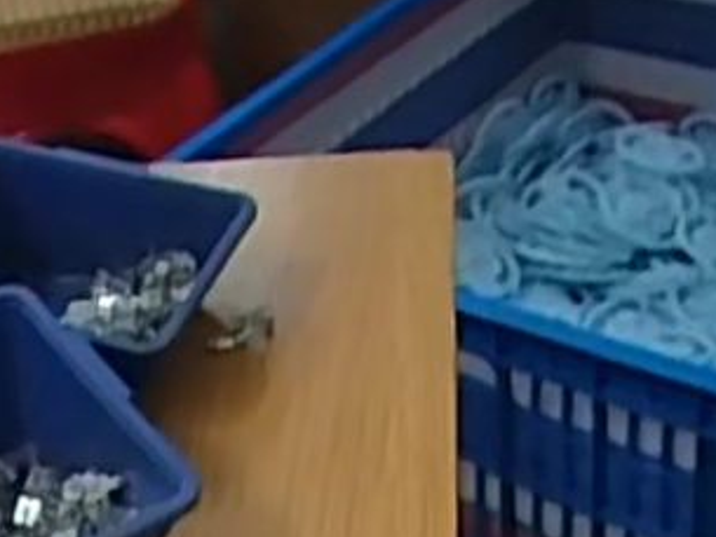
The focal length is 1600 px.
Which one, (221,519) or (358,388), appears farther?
(358,388)

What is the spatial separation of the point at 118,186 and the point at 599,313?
36.50 inches

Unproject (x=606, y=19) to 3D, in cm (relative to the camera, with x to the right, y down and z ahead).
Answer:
(27.5, -27.6, 181.1)

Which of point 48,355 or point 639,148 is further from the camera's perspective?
point 639,148

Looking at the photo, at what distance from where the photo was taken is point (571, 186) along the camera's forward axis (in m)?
1.715

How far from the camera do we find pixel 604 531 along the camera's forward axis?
4.072 feet

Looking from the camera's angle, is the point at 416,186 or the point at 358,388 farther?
the point at 416,186

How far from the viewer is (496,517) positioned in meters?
1.307

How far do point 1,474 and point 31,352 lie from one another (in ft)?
0.162

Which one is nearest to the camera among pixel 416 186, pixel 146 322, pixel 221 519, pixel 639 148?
pixel 221 519

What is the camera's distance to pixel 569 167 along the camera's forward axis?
5.716 feet

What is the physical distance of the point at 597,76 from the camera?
6.006ft

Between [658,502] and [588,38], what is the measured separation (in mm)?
761

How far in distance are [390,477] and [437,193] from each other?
0.206 meters

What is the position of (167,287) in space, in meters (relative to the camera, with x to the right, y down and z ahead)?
(-0.083, 0.008, 0.692)

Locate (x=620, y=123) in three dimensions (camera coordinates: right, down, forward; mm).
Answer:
(290, -161, 1808)

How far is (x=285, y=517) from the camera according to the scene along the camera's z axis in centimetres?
59.8

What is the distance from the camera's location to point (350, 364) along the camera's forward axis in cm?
67.6

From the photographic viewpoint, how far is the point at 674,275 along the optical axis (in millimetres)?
1614

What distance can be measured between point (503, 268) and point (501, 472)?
37.5cm

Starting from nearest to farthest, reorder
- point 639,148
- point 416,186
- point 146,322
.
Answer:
point 146,322
point 416,186
point 639,148

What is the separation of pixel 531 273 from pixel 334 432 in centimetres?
99.9

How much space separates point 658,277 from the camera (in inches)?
63.38
